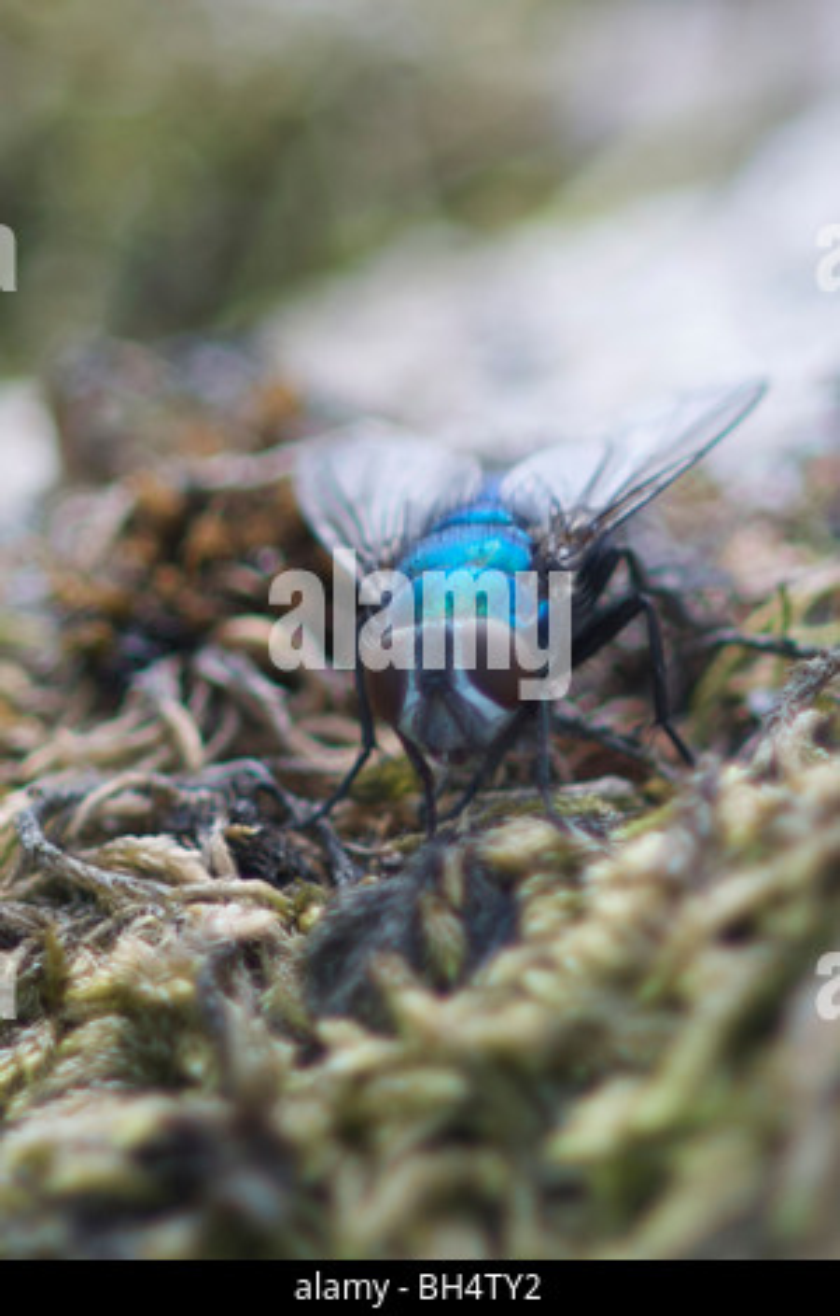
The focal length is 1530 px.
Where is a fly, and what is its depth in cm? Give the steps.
Position in the image: (511, 541)
Edge pixels: (320, 810), (763, 385)
Size in the image = √((763 - 320)² + (810 - 385)²) = 614 px
True size ≈ 1.4 cm
Depth = focal length · true size / size in the image = 1530 · 1.4 / 614 = 3.5 cm
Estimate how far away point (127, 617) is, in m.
0.04
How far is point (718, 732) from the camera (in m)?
0.03
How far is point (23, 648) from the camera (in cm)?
4.1
